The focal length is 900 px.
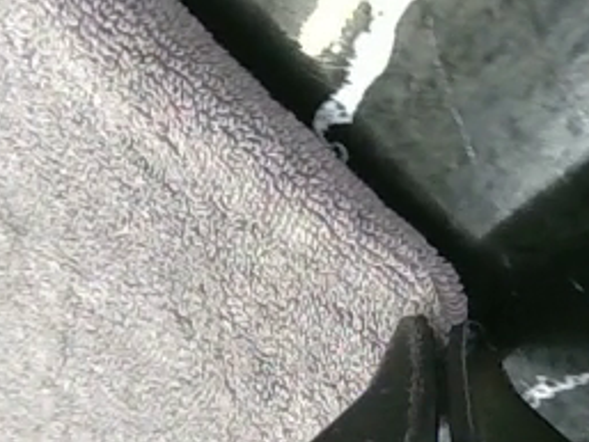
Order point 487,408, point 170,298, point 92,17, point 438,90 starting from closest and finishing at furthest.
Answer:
point 487,408
point 438,90
point 92,17
point 170,298

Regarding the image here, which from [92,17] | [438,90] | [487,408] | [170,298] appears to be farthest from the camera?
[170,298]

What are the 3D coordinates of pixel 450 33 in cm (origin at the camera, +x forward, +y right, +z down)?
(13.1, 2.3, -2.8)

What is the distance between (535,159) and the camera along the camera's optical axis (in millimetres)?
131

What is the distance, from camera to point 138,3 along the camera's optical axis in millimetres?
158

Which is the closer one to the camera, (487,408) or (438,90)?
(487,408)

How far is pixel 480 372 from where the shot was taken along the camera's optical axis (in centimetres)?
11.4

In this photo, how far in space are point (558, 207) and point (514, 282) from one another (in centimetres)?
1.7

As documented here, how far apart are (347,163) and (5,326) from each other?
0.338 feet

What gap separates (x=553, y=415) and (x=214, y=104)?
0.078m

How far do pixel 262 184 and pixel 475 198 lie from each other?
0.037m

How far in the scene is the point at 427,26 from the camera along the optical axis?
0.437ft

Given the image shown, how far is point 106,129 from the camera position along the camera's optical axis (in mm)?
169

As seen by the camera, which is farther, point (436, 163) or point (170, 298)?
point (170, 298)

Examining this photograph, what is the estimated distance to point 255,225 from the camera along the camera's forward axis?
0.522 ft

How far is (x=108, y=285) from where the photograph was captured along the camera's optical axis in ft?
0.622

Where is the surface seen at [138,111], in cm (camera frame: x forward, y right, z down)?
(16.3, -2.6, -1.9)

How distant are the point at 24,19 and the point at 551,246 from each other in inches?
3.97

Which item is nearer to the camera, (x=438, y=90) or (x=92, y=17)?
(x=438, y=90)

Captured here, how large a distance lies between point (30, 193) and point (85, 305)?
0.026m

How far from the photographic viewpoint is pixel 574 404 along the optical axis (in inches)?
5.71

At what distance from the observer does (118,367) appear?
0.656 ft

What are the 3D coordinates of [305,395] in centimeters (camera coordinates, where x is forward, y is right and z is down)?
(17.0, 0.3, 3.3)
